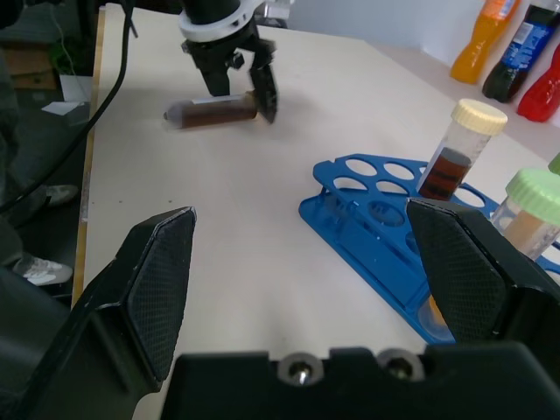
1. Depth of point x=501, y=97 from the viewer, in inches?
27.4 inches from the camera.
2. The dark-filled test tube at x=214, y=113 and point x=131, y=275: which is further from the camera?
That's the dark-filled test tube at x=214, y=113.
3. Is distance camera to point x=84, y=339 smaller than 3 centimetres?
nope
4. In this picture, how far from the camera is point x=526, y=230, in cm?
About 16.9 centimetres.
